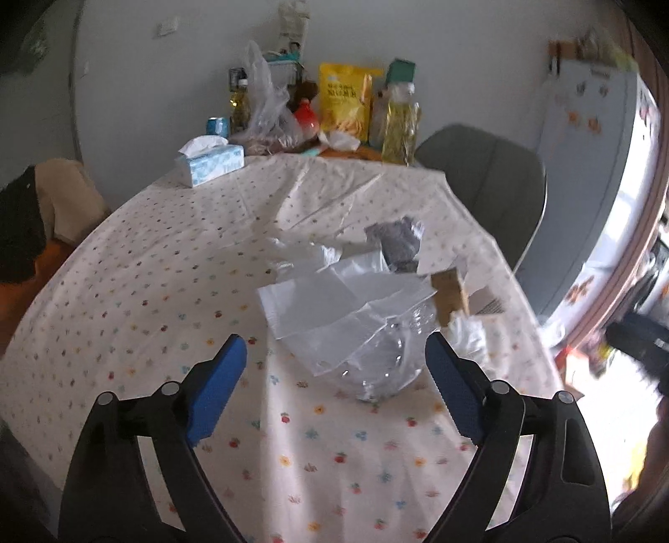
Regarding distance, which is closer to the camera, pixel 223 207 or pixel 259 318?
pixel 259 318

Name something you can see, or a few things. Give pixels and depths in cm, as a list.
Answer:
- small brown box [450,293]: 20.1 cm

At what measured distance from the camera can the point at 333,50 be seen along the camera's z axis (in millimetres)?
739

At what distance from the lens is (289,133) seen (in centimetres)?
64.8

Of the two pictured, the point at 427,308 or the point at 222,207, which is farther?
the point at 222,207

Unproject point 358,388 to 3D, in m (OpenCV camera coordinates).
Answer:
(0.018, 0.090, 0.176)

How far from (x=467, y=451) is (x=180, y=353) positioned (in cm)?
23.9

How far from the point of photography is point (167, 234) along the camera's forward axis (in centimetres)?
31.1

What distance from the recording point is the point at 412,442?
0.467 ft

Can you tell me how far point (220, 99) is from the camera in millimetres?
857

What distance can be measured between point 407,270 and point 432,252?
0.071 metres

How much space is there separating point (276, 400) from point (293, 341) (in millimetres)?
50

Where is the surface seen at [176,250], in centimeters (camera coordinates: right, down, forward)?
(-20.1, -2.1, 28.4)

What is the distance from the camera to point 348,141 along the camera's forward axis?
0.738 meters

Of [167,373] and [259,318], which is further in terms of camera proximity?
[259,318]

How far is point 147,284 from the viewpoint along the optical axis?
23.4 centimetres

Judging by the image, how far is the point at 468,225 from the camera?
0.402m

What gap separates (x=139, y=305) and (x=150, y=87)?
1262mm
